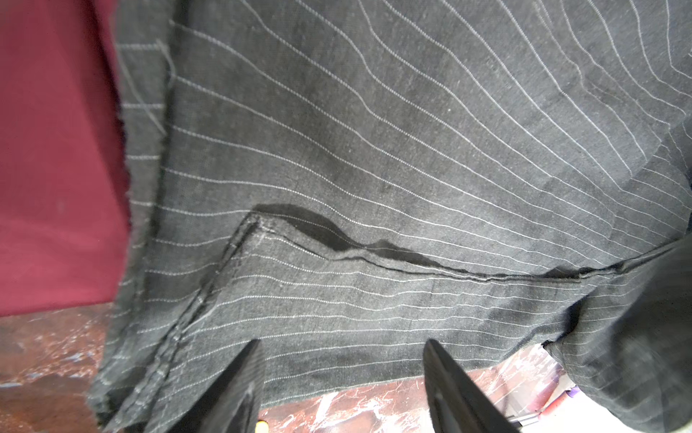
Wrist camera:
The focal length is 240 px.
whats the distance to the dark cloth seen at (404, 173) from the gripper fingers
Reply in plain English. The distance from the fingertips to the dark cloth seen at (404, 173) is 0.082 m.
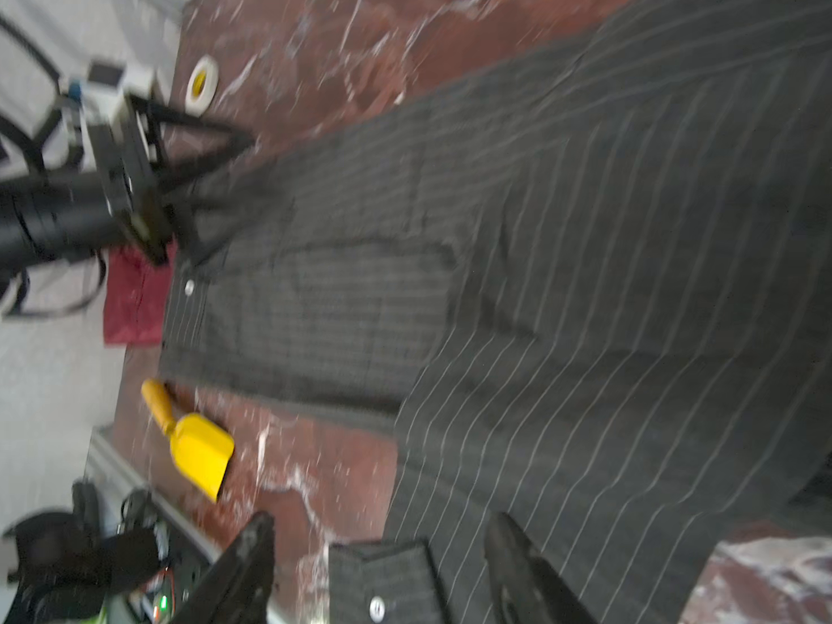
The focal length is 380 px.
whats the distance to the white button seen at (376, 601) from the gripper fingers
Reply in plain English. The distance from the fingertips to the white button seen at (376, 601) is 0.224 m.
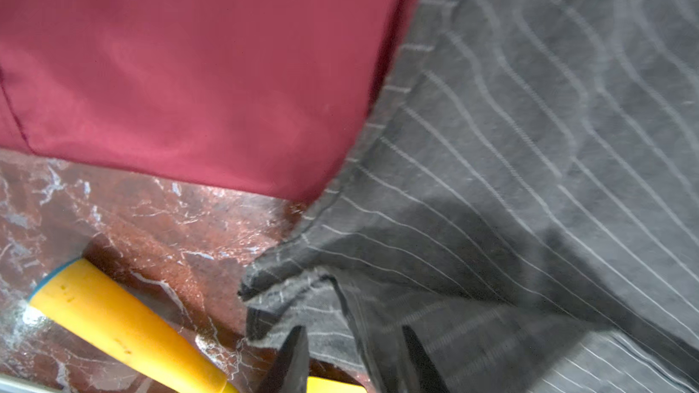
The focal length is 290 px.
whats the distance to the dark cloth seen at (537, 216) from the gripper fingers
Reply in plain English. The distance from the fingertips to the dark cloth seen at (537, 216) is 0.096 m.
